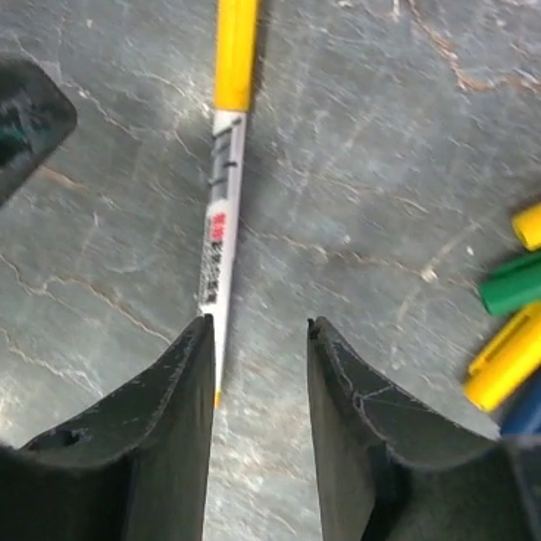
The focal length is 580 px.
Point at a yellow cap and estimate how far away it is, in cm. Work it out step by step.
Pixel: (234, 19)
Endpoints: (217, 38), (256, 40)
Size in the image = √((256 - 217)² + (40 - 38)²) = 39 px
Actual size ≈ 1.2 cm
Distance = focal length · actual size / size in the image = 580 · 1.2 / 39 = 17.8 cm
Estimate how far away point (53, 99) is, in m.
0.086
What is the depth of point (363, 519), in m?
0.063
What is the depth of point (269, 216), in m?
0.188
